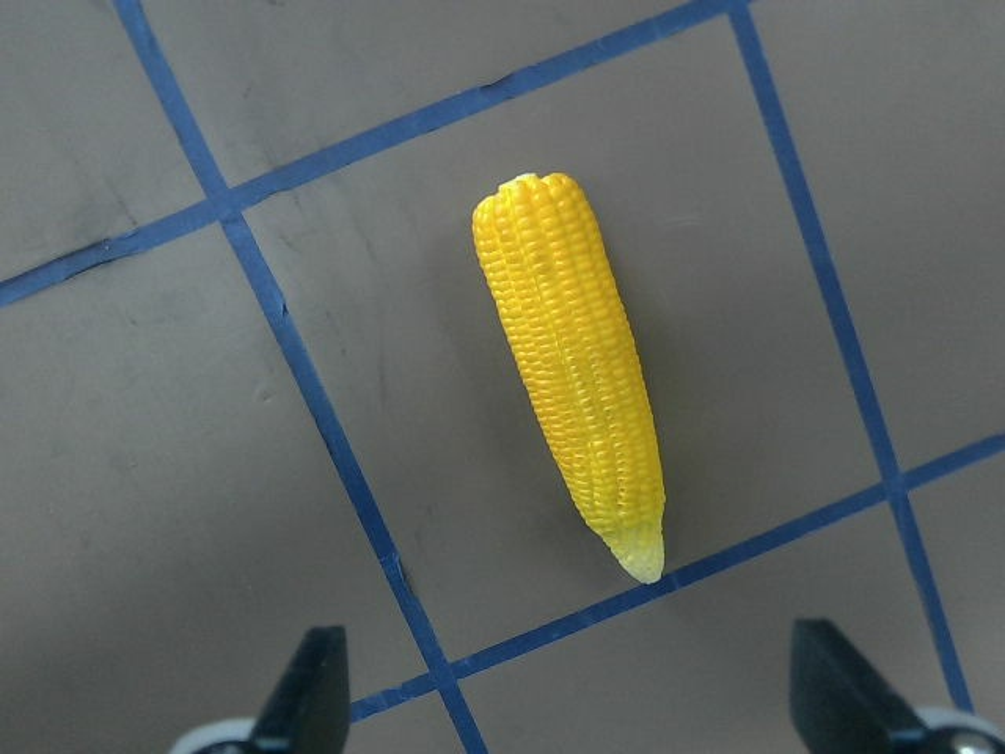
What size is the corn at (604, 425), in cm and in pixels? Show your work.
Real span ≈ 18.3 cm
Edges: (515, 177), (658, 576)
Span in pixels = √((658 - 515)² + (576 - 177)²) = 424 px
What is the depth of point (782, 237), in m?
0.334
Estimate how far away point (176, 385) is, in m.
0.323
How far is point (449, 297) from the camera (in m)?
0.327
